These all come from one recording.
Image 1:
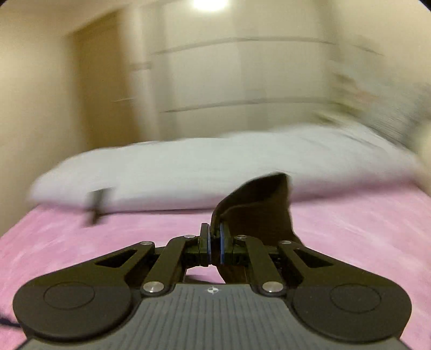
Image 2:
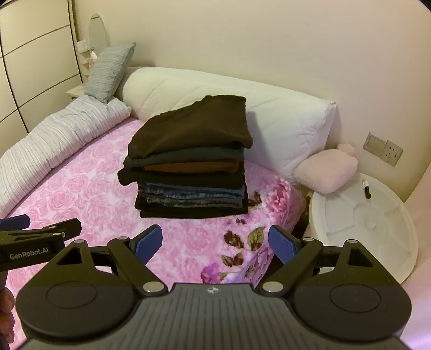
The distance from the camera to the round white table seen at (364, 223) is 20.3 inches.
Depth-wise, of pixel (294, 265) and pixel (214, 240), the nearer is pixel (294, 265).
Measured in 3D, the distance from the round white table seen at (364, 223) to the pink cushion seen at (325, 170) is 9.0 inches.
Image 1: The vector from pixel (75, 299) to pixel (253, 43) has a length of 60.6 inches.
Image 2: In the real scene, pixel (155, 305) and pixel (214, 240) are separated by 19.4 inches, point to point.
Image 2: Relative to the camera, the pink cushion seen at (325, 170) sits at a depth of 23.0 inches.
